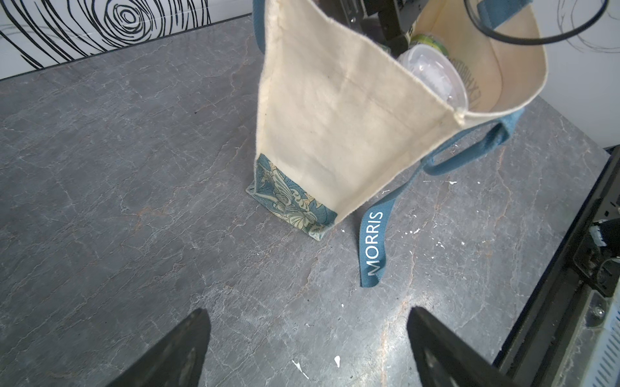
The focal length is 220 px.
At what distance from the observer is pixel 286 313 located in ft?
0.87

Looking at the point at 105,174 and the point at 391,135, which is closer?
the point at 391,135

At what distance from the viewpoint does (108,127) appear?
318 mm

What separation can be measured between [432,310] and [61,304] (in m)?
0.44

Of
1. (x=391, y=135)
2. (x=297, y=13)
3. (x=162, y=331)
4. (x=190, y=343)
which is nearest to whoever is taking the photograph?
(x=190, y=343)

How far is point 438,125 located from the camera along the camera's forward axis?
12.1 centimetres

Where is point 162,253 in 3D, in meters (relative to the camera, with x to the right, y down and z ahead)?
(-0.179, 0.067, 0.267)

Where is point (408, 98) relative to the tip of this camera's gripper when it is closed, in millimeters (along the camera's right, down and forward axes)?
(57, -102, 28)

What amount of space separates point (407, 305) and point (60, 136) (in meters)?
0.53

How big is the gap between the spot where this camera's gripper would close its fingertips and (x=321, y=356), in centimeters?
20.3

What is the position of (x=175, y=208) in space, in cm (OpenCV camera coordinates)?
(-17.7, 1.6, 29.0)

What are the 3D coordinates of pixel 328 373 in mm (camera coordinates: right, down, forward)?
(24, 191, 248)

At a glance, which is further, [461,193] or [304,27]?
[461,193]

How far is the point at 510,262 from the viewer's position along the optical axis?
345 mm

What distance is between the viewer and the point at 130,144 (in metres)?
0.31

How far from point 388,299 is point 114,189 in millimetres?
390

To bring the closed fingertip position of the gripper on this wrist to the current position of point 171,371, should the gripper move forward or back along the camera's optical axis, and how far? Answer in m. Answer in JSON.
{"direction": "back", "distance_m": 0.026}

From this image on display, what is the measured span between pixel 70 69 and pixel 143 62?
0.334ft

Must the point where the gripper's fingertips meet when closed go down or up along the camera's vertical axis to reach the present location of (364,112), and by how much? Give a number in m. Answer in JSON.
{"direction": "up", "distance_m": 0.102}

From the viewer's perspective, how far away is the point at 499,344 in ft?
0.96

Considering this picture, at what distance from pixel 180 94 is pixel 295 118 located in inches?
11.44

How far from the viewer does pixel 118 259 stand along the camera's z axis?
0.26 meters

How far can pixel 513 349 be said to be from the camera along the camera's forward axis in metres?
0.29

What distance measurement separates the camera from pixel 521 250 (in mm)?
357

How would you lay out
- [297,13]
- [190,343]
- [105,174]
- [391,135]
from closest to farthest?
[190,343], [297,13], [391,135], [105,174]

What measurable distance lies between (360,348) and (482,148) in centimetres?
24.0
